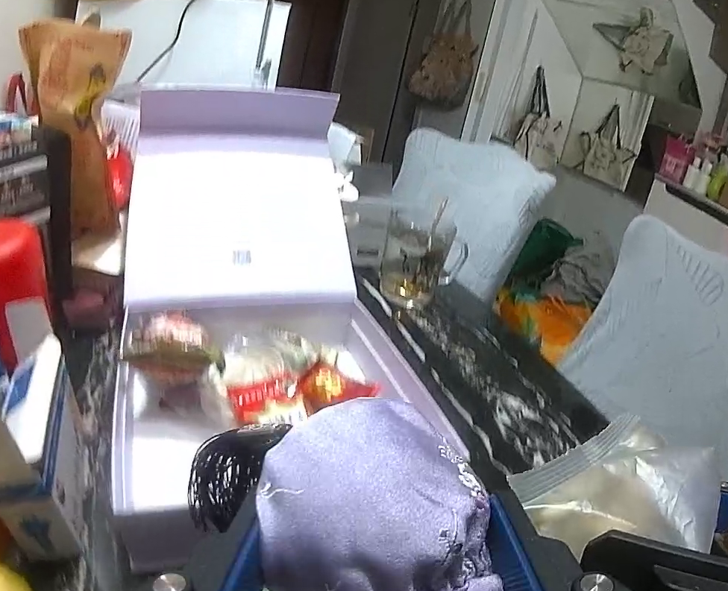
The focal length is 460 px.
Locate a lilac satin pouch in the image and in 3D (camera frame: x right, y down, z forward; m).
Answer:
(371, 507), at (0.002, 0.046, 0.093)

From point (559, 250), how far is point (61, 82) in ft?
7.051

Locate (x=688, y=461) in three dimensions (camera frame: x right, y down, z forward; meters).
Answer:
(0.106, 0.049, 0.115)

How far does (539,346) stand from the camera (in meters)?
1.508

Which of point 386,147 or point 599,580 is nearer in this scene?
point 599,580

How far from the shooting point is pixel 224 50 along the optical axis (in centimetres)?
93.3

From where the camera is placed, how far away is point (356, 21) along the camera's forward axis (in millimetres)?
3407

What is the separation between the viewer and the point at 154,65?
0.876 meters

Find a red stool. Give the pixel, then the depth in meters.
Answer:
(0,275), 0.229 meters

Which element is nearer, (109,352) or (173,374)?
(173,374)

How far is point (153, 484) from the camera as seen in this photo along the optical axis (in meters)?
0.270

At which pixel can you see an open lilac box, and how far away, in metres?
(141, 477), 0.273 metres

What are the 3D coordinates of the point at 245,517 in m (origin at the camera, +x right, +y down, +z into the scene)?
(-0.028, 0.050, 0.094)

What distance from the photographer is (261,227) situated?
445mm

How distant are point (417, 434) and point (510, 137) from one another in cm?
222.9

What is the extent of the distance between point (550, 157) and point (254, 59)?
1.723 meters

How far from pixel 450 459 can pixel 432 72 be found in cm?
247.1

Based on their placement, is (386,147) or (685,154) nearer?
(685,154)

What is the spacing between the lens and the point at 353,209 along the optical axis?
562mm

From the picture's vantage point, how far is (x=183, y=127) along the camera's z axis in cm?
46.8

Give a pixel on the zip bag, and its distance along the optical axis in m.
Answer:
(626,491), 0.107 m
